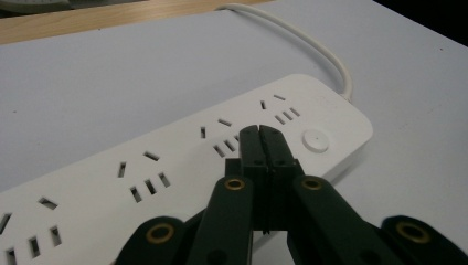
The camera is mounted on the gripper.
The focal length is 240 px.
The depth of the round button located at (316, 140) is 0.129 m.
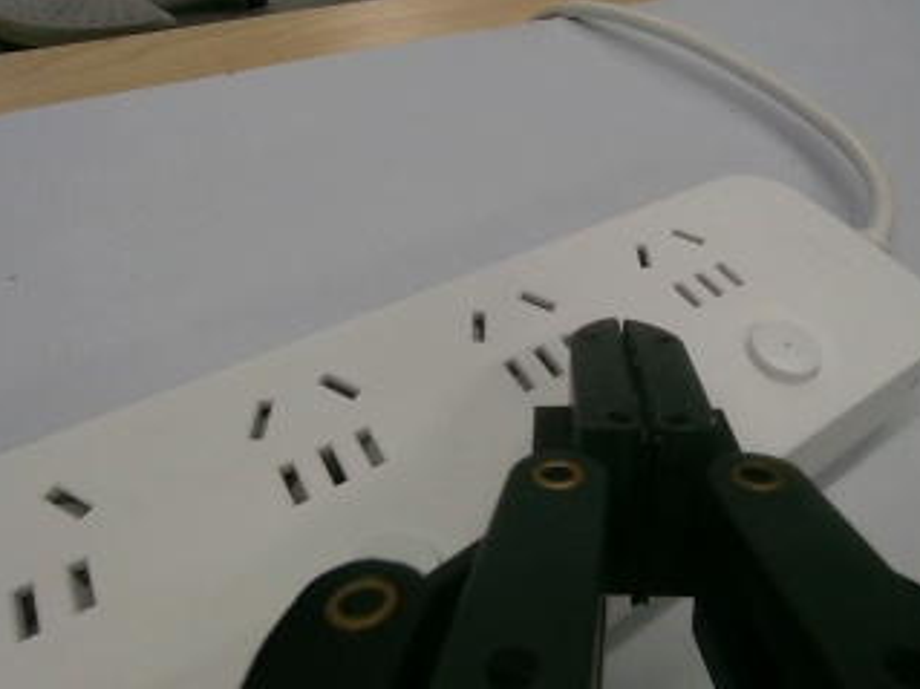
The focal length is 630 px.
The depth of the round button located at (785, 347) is 0.124 m.
